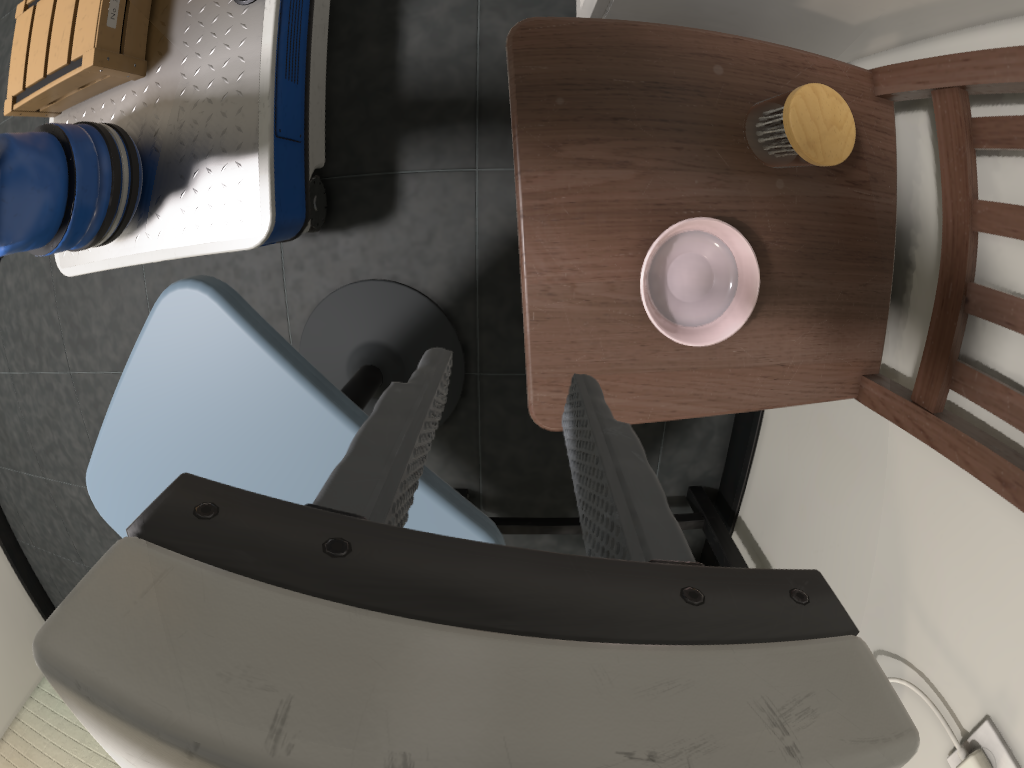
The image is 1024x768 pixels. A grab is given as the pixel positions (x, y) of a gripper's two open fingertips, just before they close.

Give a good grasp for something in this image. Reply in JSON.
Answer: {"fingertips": [[790, 80], [818, 175]]}

